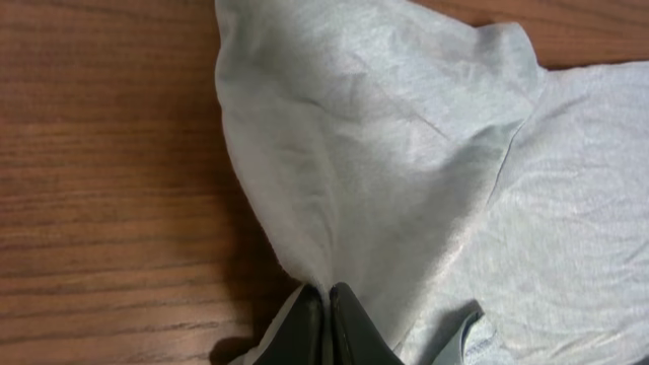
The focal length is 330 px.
Comparing how far point (601, 206) and the cloth @ (376, 132) are from the camera, the nearer is the cloth @ (376, 132).
Looking through the camera, point (189, 174) is about 0.16m away.
Between point (397, 225) and point (152, 272), the one more in the foreground is point (152, 272).
Point (296, 67) is at a depth of 0.17m.
Relative to the camera, point (336, 258) sits at a depth of 0.18m.
The depth of point (39, 245) is 0.14m.
The 3D distance between the cloth @ (376, 132) and point (336, 258) comes to 0.07m.
